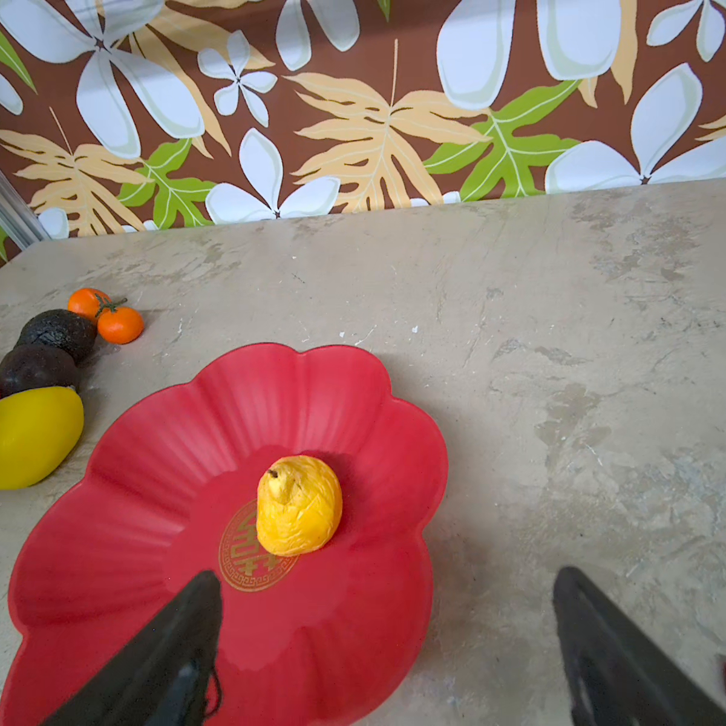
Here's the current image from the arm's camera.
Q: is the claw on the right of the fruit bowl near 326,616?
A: yes
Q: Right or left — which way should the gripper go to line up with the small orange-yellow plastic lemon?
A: left
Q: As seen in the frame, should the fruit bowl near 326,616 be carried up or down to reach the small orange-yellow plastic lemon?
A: up
